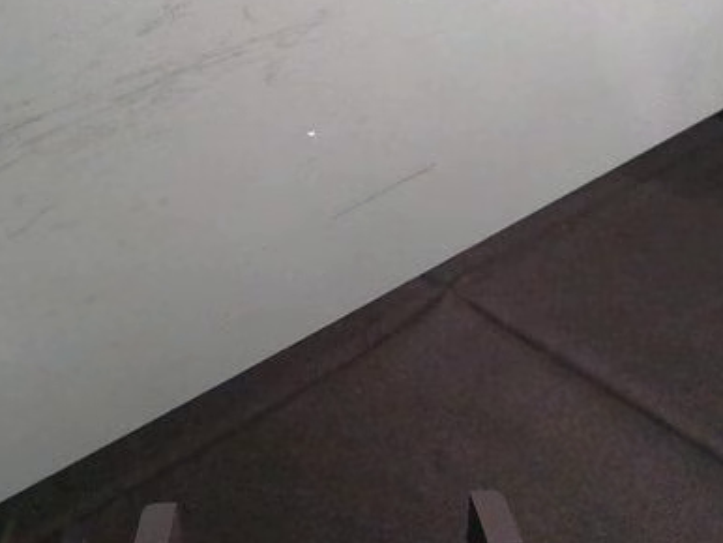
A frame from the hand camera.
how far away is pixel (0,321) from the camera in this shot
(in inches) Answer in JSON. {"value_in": 25.4}
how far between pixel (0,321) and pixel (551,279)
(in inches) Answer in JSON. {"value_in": 18.6}
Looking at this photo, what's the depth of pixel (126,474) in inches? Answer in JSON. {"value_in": 20.0}
